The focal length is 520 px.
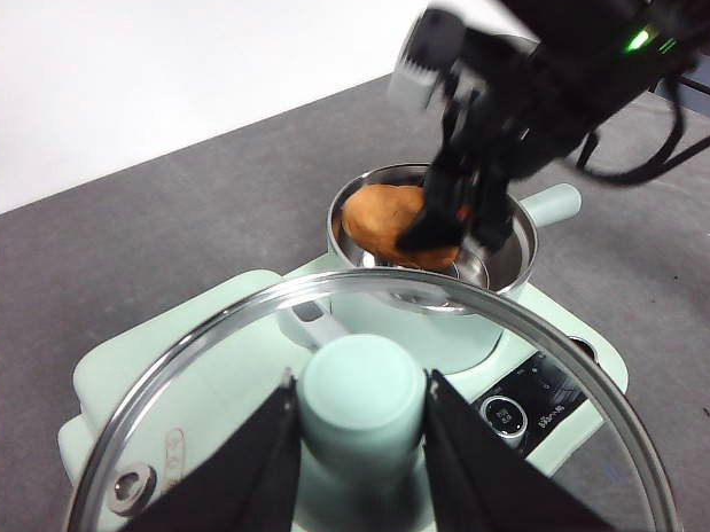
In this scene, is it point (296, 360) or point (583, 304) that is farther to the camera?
point (583, 304)

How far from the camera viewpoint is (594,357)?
1.281 ft

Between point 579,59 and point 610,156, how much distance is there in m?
0.52

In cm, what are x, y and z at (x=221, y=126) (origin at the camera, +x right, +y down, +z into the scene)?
(-18.1, -19.0, 71.3)

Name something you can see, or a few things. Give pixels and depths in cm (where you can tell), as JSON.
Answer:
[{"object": "glass lid", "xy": [217, 370]}, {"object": "potato", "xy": [382, 214], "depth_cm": 36.8}]

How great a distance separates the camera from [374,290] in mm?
202

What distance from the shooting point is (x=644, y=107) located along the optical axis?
2.679 ft

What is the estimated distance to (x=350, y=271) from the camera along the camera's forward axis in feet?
0.66

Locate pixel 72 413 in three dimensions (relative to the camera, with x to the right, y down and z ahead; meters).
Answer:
(-0.227, 0.119, 0.424)

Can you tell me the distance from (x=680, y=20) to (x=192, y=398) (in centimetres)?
34.2

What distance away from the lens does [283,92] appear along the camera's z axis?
2.448 ft

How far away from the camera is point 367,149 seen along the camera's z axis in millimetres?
704

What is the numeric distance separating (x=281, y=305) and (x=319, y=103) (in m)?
0.65

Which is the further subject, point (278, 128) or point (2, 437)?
point (278, 128)

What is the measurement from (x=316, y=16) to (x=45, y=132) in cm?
36.9

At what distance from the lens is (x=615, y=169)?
696 millimetres

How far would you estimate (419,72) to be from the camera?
291 mm

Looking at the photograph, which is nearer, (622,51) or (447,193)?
(622,51)
